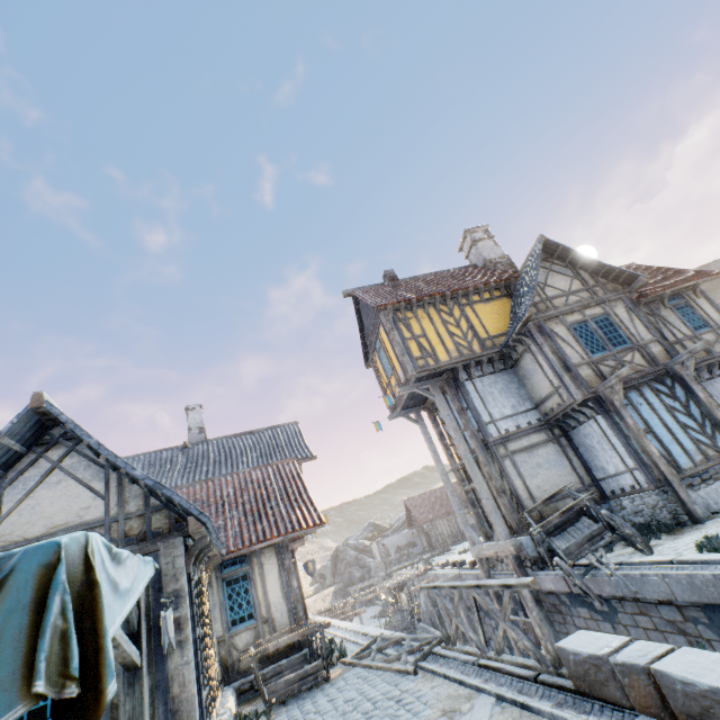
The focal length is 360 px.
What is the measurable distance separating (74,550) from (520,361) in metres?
13.6

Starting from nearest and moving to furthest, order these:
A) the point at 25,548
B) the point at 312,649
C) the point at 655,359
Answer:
the point at 25,548, the point at 312,649, the point at 655,359

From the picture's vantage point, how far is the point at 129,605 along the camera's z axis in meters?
4.40

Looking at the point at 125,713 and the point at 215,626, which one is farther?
the point at 215,626

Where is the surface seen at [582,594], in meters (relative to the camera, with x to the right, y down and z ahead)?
(5.60, 5.91, 9.08)

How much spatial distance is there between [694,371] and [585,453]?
5.31 meters

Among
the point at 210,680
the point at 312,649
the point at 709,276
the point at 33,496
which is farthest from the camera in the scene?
the point at 709,276

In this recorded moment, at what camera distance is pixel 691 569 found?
6297 millimetres

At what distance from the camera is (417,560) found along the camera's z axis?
3594cm

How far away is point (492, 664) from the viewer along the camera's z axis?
528 cm

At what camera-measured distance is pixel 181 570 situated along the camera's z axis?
6.23m

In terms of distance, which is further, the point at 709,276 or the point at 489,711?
the point at 709,276

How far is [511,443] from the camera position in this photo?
12.7 meters

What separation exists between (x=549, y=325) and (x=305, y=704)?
12.3 metres

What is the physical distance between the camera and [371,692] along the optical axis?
6391 millimetres

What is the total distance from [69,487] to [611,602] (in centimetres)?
1166

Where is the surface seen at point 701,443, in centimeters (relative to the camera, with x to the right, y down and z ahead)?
(1014, 249, 1069)

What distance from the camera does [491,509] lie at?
11.7 metres

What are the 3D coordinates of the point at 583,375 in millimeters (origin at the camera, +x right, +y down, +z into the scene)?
(7158, 487, 11539)

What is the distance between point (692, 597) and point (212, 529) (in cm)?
854

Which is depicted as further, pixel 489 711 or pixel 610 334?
pixel 610 334

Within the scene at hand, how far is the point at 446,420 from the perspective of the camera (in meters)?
13.2

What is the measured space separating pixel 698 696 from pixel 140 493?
795 cm
